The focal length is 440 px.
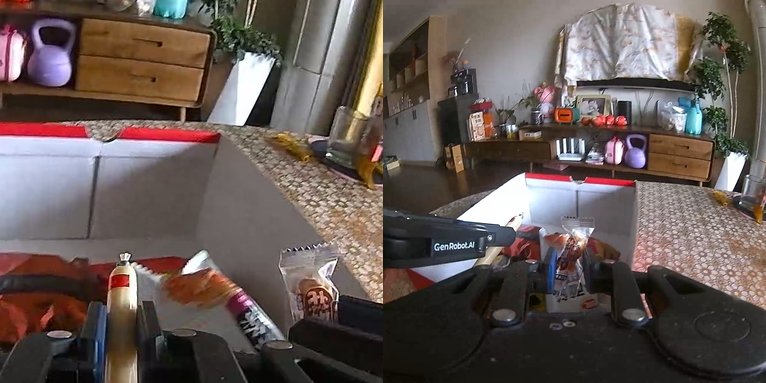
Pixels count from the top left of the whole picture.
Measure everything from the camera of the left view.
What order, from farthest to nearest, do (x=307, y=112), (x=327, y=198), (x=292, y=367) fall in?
(x=307, y=112), (x=327, y=198), (x=292, y=367)

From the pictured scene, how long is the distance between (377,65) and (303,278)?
1685 millimetres

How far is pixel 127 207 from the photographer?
362 mm

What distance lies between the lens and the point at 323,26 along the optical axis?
1649 mm

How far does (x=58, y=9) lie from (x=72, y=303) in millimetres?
1497

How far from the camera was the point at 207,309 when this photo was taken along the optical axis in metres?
0.21

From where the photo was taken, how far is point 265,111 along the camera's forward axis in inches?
78.32

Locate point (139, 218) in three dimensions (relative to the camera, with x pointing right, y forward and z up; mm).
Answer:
(-44, 373, -23)

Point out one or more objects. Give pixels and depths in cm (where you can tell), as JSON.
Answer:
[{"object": "sausage stick", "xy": [121, 333], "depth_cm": 12.0}, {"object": "open box", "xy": [248, 204], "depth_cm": 32.2}, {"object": "transparent wrapped snack", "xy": [207, 286]}, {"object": "glossy red-orange bag", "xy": [30, 291], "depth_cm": 24.3}]

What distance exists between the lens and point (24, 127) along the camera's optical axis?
30.0 cm

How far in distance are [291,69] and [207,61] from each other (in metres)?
0.39

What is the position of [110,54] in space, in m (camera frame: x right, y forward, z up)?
(-0.285, 1.553, 0.506)

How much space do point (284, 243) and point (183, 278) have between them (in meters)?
0.09

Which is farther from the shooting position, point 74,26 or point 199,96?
point 199,96

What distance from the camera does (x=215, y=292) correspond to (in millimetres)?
209

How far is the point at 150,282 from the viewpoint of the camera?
0.698 ft

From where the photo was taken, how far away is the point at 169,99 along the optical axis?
170.4 centimetres
